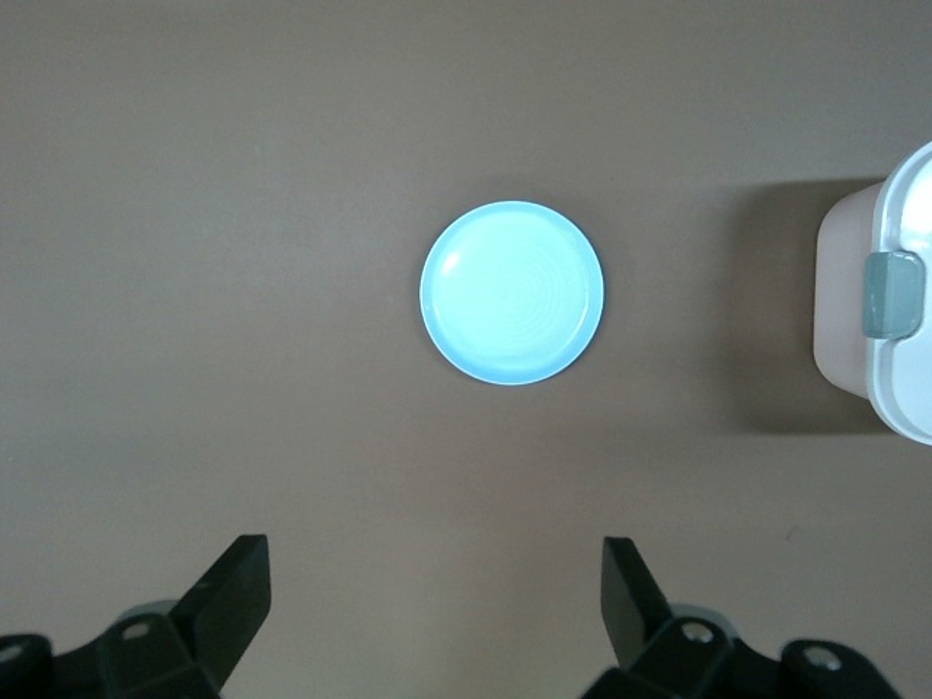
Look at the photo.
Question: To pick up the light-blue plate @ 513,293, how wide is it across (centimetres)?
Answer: 18.6 centimetres

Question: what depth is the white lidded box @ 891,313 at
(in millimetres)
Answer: 417 millimetres

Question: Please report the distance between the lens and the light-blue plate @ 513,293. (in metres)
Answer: 0.585 metres

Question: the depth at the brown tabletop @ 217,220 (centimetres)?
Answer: 60.0 centimetres

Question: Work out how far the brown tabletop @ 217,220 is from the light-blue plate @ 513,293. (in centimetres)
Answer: 32.5 centimetres

